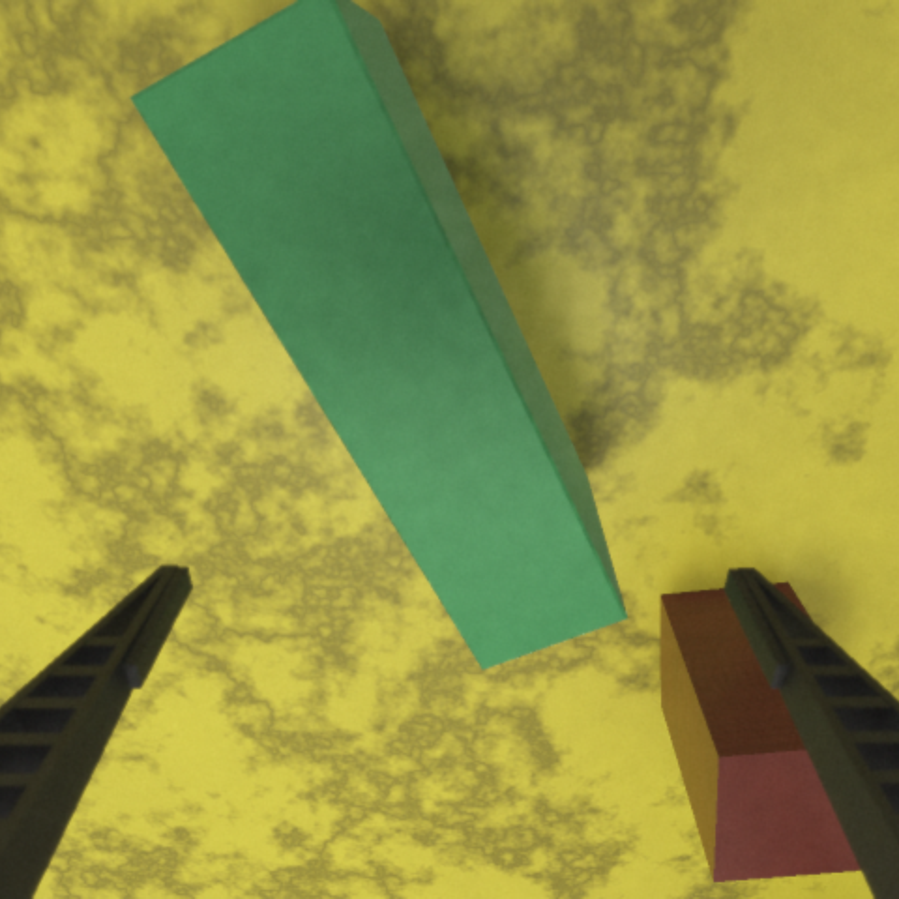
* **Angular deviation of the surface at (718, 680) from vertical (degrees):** 0
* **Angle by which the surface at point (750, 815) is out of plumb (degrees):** 90
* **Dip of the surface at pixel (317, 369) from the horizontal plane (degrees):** 0
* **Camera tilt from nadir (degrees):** 27
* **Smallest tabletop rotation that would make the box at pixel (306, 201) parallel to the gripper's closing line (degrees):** 64
